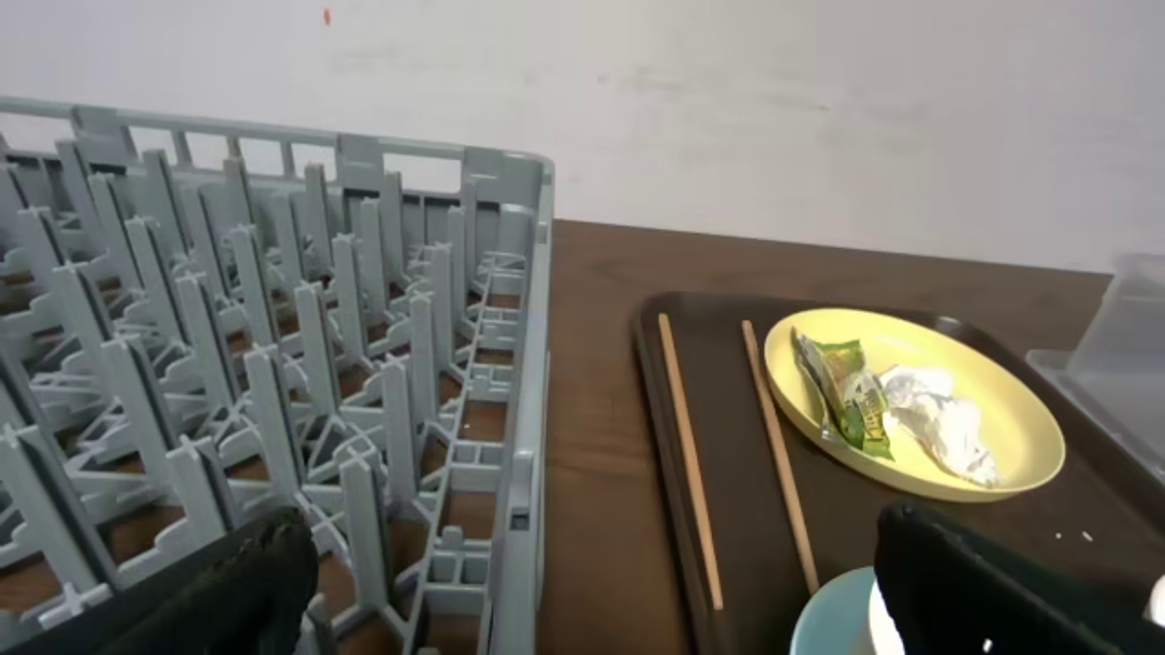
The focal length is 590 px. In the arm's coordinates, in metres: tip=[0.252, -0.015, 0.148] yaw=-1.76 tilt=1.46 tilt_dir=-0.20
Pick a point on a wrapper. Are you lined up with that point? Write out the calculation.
Wrapper: pixel (841, 382)
Where the gripper would land if it went straight down: below the picture
Gap right in the picture ≈ 0.188 m
Gap up in the picture ≈ 0.247 m
Picture right, in the arm's axes = (cos(yaw), sin(yaw)) = (cos(-1.76), sin(-1.76)) = (-0.188, -0.982)
Picture up, in the arm's axes = (-sin(yaw), cos(yaw)) = (0.982, -0.188)
Move = gap right × picture right + gap up × picture up = 0.188 × (-0.188, -0.982) + 0.247 × (0.982, -0.188) = (0.207, -0.231) m
New position = tip + move = (0.252, -0.015) + (0.207, -0.231) = (0.459, -0.246) m
Length of the move = √(0.207² + (-0.231)²) = 0.310 m
Lined up (within 0.02 m)? 0.310 ≥ 0.02, so no
